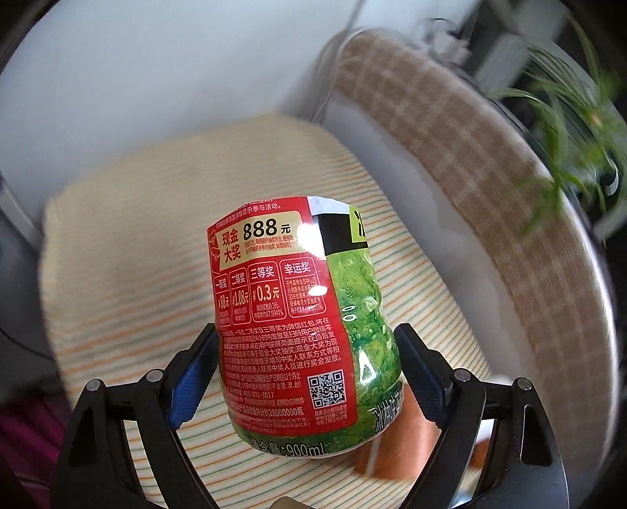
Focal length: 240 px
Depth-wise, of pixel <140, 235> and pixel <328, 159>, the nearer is pixel <140, 235>.
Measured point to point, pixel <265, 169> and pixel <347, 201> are 0.112m apart.
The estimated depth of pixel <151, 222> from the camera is 0.210m.
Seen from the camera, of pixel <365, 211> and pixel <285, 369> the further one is pixel <365, 211>.
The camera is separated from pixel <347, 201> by 0.299m.
